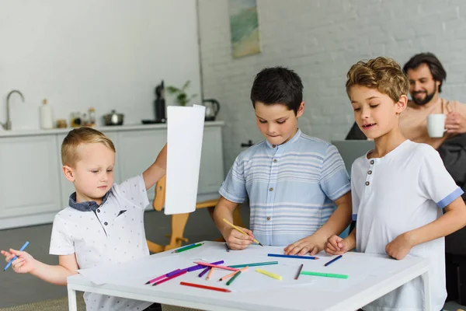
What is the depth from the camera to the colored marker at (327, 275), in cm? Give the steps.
Edge pixels: (301, 272), (348, 277)
True span across the line of sight ≈ 10.1 cm
Apparent span = sqrt((348 - 301)^2 + (277 - 272)^2) = 47 px
Focal length ≈ 570 px
Distance from the camera = focal length * true span / apparent span = 570 * 10.1 / 47 = 122.5 cm
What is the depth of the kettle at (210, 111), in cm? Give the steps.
Edge pixels: (211, 98), (211, 121)
True span across the line of sight ≈ 27.3 cm
Apparent span = 121 - 98 = 23 px
Distance from the camera = focal length * true span / apparent span = 570 * 27.3 / 23 = 676.6 cm
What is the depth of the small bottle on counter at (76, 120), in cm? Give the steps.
Edge pixels: (76, 112), (76, 127)
True span across the line of sight ≈ 16.4 cm
Apparent span = 127 - 112 = 15 px
Distance from the camera = focal length * true span / apparent span = 570 * 16.4 / 15 = 623.2 cm
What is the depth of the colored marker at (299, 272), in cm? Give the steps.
Edge pixels: (302, 264), (295, 280)
True span across the line of sight ≈ 3.9 cm
Apparent span = sqrt((302 - 295)^2 + (280 - 264)^2) = 17 px
Distance from the camera = focal length * true span / apparent span = 570 * 3.9 / 17 = 130.8 cm
